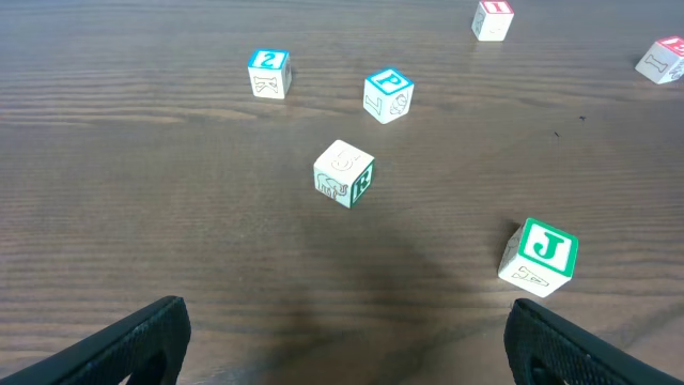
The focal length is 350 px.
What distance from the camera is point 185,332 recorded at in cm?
9.6

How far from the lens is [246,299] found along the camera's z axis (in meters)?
0.20

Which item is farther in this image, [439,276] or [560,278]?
[439,276]

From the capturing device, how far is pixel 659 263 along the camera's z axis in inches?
8.89

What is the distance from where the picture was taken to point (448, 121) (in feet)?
0.99

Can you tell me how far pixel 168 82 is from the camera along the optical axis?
32.3cm

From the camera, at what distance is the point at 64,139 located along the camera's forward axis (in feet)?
0.91

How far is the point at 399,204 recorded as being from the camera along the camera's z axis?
24.8 cm

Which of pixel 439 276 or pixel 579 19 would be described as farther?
pixel 579 19

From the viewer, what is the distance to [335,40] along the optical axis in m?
0.37

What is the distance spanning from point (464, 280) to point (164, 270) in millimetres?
187

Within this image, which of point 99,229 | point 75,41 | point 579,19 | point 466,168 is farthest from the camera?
point 579,19

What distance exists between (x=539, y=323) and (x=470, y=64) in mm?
328

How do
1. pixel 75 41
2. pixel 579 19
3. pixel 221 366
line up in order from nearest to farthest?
pixel 221 366 < pixel 75 41 < pixel 579 19

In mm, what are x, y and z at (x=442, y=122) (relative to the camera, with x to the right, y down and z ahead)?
(85, -61, 300)

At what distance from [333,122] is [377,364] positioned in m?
0.19

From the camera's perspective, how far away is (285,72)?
30.1 centimetres

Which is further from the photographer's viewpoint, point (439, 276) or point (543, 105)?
point (543, 105)

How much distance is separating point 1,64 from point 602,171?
549 mm

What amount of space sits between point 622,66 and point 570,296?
0.29 metres

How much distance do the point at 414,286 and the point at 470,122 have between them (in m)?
0.16

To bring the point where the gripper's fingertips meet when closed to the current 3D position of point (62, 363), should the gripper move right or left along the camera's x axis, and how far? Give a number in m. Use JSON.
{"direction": "left", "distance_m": 0.048}

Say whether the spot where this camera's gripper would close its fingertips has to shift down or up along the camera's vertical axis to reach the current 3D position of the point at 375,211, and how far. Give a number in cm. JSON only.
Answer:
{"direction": "up", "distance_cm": 2.1}

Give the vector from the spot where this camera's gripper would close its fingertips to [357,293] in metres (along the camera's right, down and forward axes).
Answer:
(0.009, 0.027, 0.113)

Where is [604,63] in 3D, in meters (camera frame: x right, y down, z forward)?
(0.273, -0.136, 0.361)

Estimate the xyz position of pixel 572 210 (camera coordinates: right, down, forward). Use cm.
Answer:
(16.5, 1.2, 25.0)

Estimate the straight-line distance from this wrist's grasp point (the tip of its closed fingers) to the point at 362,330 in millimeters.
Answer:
111
